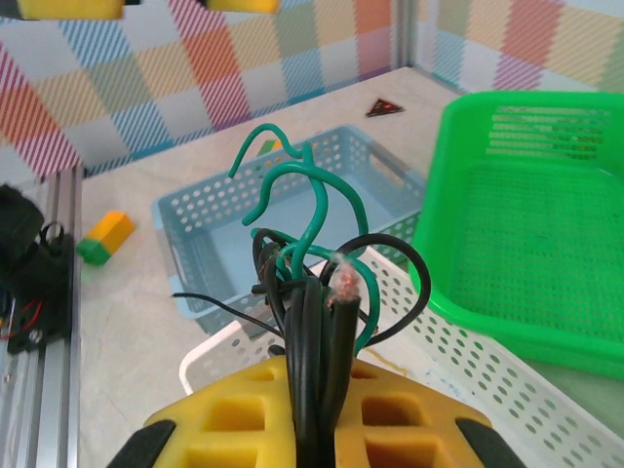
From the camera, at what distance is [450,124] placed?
486 mm

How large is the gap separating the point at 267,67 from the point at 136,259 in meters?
0.472

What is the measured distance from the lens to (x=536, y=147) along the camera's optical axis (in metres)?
0.531

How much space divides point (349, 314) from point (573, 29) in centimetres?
65.4

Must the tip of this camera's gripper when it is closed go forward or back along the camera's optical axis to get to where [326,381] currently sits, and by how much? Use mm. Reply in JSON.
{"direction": "back", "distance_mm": 24}

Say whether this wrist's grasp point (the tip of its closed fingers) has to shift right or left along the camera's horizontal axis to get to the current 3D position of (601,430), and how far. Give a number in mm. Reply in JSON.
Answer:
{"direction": "right", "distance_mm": 185}

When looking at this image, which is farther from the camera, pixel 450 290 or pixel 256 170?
pixel 256 170

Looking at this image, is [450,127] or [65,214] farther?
[65,214]

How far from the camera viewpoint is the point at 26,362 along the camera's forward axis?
0.443 meters

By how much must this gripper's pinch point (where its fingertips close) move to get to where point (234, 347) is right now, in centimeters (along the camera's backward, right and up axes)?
(-25.1, -6.7, -6.6)

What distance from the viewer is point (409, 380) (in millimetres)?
78

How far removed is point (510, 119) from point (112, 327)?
1.914 ft

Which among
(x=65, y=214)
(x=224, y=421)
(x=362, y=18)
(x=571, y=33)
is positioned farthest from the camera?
(x=362, y=18)

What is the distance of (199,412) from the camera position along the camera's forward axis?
0.069m

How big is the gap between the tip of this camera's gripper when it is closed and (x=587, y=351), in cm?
26.5

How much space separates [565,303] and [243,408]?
42.4 centimetres

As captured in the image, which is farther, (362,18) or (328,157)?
(362,18)

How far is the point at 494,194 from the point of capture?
20.23 inches

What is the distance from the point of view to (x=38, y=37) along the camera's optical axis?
1.959ft

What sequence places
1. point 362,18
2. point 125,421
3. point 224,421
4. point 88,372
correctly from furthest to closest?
point 362,18 → point 88,372 → point 125,421 → point 224,421

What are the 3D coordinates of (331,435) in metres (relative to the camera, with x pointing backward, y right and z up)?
(-0.063, 0.004, -0.033)

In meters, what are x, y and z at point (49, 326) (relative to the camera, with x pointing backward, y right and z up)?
(-0.465, -0.316, -0.111)

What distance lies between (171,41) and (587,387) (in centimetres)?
76.4

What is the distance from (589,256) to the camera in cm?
42.4

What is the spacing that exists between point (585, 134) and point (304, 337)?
585 mm

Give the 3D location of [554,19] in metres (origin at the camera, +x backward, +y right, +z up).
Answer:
(-0.543, 0.353, 0.308)

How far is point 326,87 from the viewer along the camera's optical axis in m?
0.856
